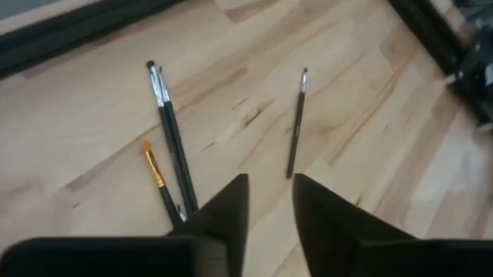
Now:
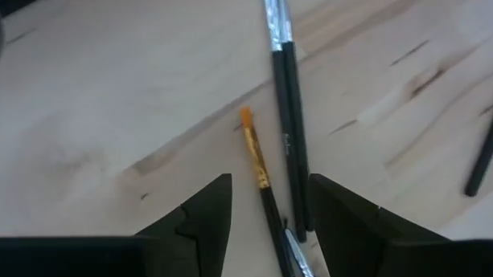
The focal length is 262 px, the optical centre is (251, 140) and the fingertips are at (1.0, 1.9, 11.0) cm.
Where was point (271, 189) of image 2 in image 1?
[166, 187]
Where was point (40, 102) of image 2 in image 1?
out of view
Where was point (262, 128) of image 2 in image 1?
[157, 151]
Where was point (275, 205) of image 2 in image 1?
[170, 197]
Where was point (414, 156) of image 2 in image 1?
[253, 159]
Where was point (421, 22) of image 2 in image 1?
[245, 86]
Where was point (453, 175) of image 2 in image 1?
[277, 168]
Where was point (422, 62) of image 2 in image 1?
[248, 107]
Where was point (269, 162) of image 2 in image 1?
[163, 171]
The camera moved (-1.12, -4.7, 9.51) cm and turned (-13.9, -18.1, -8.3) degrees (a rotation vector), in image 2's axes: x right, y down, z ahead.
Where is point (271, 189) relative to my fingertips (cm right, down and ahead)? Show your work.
Match in image 1: (166, 187)
Lens distortion: small
Without the rotation = (166, 187) rotated by (13.9, 18.1, 8.3) degrees = (251, 116)
Disparity in y = 116 - 189 = -73 px
Pixels from centre = 116 - 140 = -24 px
Depth = (focal length · move down - pixels from centre · move ahead) / disparity = (262 · (-4.7) - (-24) · 9.51) / (-73) = (-1231.4 - (-228.24)) / (-73) = -1003.16 / (-73) = 13.7 cm
Right of the camera = (x - centre x) · depth / focal length = (271 - 251) · 13.7 / 262 = 1.0 cm
Down from the camera = (y - centre y) · depth / focal length = (189 - 140) · 13.7 / 262 = 2.6 cm
From the fingertips = (right, down, depth) - fingertips = (1.0, 2.6, 13.7) - (1.0, 1.9, 11.0) = (0.0, 0.7, 2.7) cm
Between the fingers? no
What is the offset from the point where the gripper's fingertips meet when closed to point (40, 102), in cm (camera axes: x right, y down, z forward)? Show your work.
Match in image 1: out of view, so can't triangulate
Depth ≈ 12.9 cm
Right of the camera ≈ -10.6 cm
Down from the camera ≈ -1.9 cm
From the fingertips = (right, down, depth) - fingertips = (-10.6, -1.9, 12.9) - (1.0, 1.9, 11.0) = (-11.6, -3.8, 1.9) cm
Between the fingers? no
